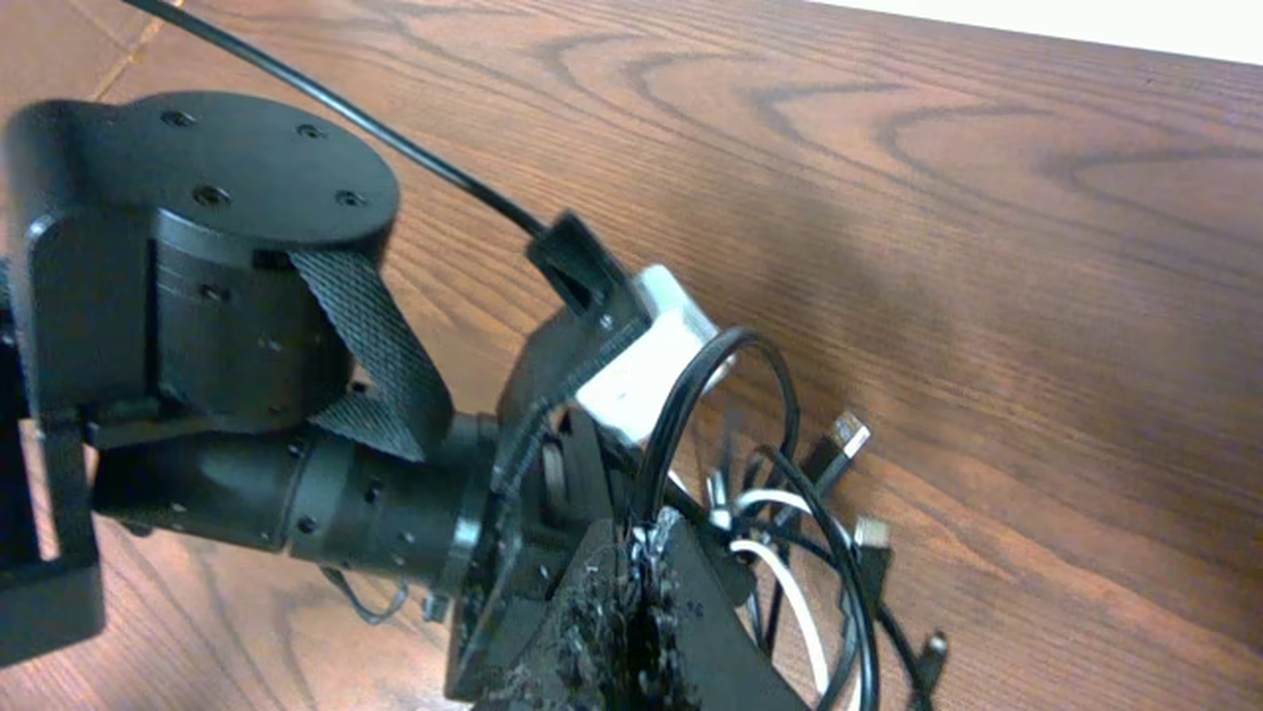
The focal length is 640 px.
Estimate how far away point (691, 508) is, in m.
0.239
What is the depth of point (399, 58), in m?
0.598
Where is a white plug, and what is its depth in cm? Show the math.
Position in the image: (624, 394)
Edge pixels: (598, 421), (683, 293)
Apparent span = sqrt((683 - 598)^2 + (421 - 293)^2) = 154 px
Physical span: about 4.7 cm
Distance = focal length * physical span / apparent span = 640 * 4.7 / 154 = 19.5 cm
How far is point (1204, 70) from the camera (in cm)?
38.7
